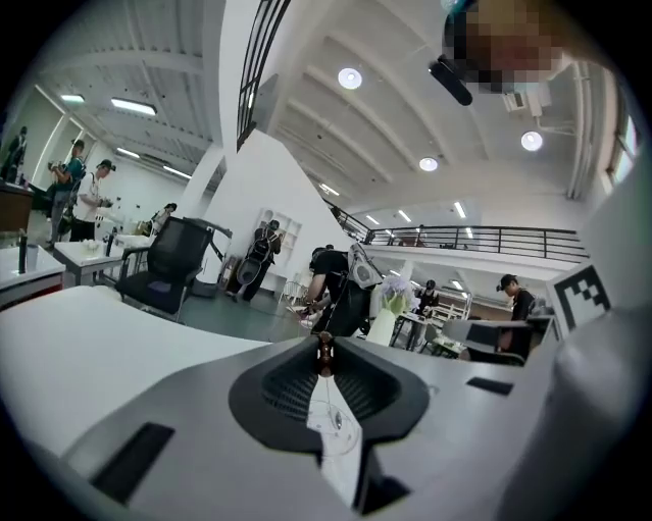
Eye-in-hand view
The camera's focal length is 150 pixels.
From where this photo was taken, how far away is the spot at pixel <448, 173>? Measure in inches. ~182.2 inches
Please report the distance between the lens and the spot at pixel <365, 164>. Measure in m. ~6.529 meters
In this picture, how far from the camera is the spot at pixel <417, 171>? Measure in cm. ~574.8 centimeters
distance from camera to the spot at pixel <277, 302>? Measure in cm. ~347.3 centimeters
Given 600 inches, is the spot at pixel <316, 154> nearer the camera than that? yes
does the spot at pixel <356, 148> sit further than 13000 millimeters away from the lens no
